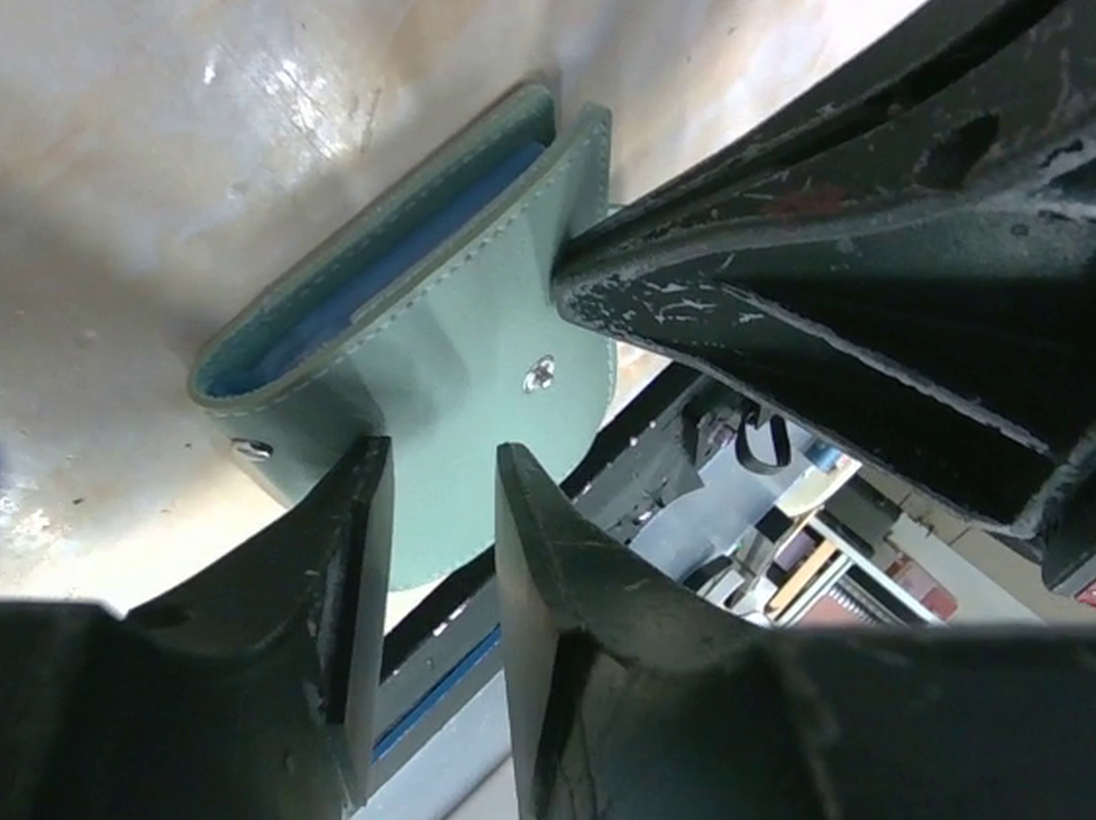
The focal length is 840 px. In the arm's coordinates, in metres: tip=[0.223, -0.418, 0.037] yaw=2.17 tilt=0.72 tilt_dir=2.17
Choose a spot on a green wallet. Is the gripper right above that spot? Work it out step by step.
Green wallet: pixel (402, 344)
Spot straight below the gripper: (410, 438)
Gap right in the picture ~ 0.000 m
Gap up in the picture ~ 0.025 m
Picture right, in the arm's axes = (cos(yaw), sin(yaw)) = (cos(2.17), sin(2.17)) = (-0.564, 0.826)
Picture up, in the arm's axes = (-sin(yaw), cos(yaw)) = (-0.826, -0.564)
Move = gap right * picture right + gap up * picture up = 0.000 * (-0.564, 0.826) + 0.025 * (-0.826, -0.564) = (-0.021, -0.014) m
New position = tip + move = (0.223, -0.418) + (-0.021, -0.014) = (0.202, -0.432) m
Length of the move = sqrt((-0.021)**2 + (-0.014)**2) = 0.025 m
Lined up (within 0.02 m)? 0.025 >= 0.02, so no
